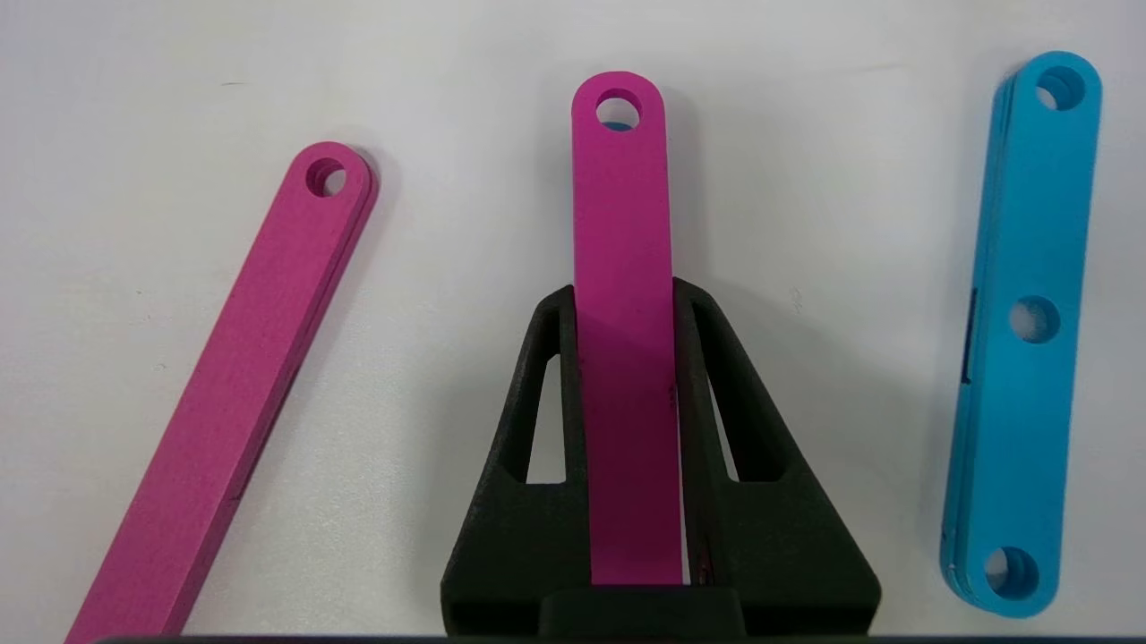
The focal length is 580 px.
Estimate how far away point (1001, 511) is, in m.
0.112
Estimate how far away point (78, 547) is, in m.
0.127
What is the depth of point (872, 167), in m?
0.130
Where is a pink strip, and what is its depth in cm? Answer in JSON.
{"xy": [623, 267], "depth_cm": 11.8}
